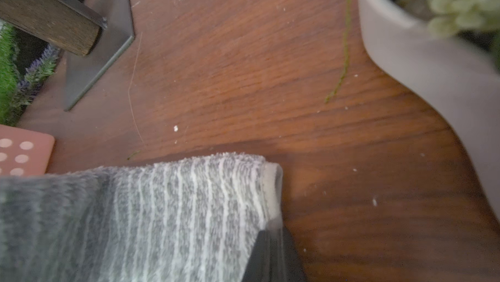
the cloth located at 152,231 along-axis offset from the jaw tips = 0.6 in
the cloth lateral side relative to the gripper = Left
the potted succulent located at 442,19 position wrt fingertips = Right: 1.8 in, up: 3.6 in and back: 0.3 in
